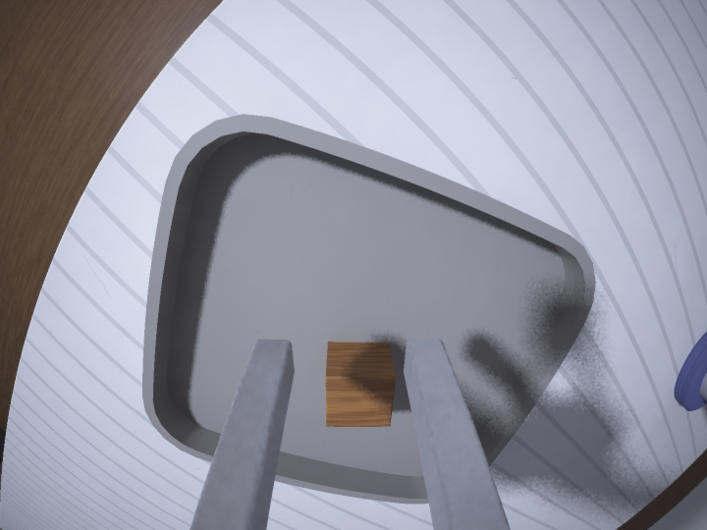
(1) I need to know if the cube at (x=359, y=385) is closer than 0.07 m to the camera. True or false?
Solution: False
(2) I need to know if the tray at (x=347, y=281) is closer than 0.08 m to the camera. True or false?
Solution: False
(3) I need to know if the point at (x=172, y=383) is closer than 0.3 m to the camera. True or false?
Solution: True
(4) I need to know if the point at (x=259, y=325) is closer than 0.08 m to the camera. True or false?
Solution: False
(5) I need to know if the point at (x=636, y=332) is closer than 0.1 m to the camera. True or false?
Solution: False
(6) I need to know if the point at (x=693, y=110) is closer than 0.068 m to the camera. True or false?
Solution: False
